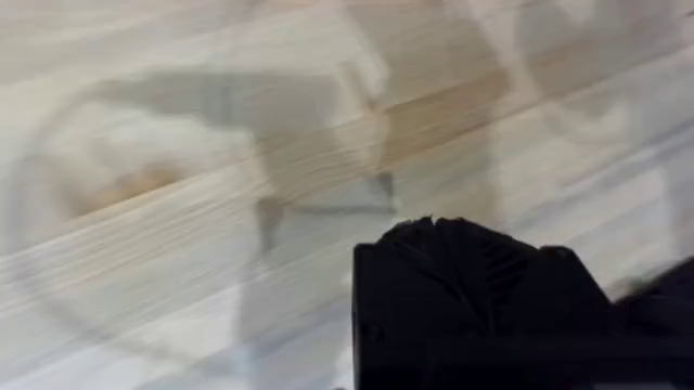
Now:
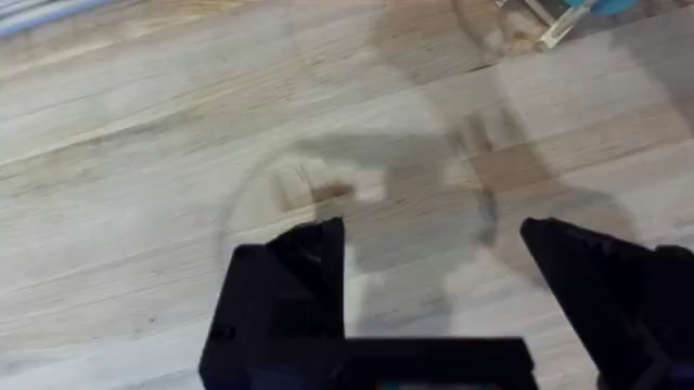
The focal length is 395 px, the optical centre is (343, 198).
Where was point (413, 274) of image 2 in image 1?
[288, 280]
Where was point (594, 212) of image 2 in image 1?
[487, 179]
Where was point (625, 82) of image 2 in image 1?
[516, 25]
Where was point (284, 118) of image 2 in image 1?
[53, 62]
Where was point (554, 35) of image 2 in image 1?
out of view
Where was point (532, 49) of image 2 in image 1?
out of view
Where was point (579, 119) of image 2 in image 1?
[471, 69]
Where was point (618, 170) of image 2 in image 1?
[509, 129]
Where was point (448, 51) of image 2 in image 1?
out of view
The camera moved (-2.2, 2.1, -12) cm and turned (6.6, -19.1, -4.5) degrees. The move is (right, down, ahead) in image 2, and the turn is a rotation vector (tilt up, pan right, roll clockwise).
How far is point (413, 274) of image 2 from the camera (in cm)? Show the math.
Same point in image 1: (288, 280)
Lens distortion: small
Without the rotation = (288, 280) rotated by (-6.6, 19.1, 4.5) degrees = (413, 330)
Parallax in y = 330 - 274 = 56 px
Pixels from centre = 330 - 198 = 132 px
Depth = (focal length * move down - pixels from centre * move ahead) / parallax = (395 * 2.1 - 132 * (-12)) / 56 = (829.5 - (-1584)) / 56 = 2413.5 / 56 = 43.1 cm
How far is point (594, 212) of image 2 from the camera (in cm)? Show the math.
Same point in image 1: (487, 179)
Lens distortion: small
Without the rotation = (487, 179) rotated by (-6.6, 19.1, 4.5) degrees = (665, 246)
Parallax in x = 665 - 594 = 71 px
Pixels from centre = 665 - 343 = 322 px
Depth = (focal length * move right - pixels from centre * move ahead) / parallax = (395 * (-2.2) - 322 * (-12)) / 71 = (-869 - (-3864)) / 71 = 2995 / 71 = 42.2 cm
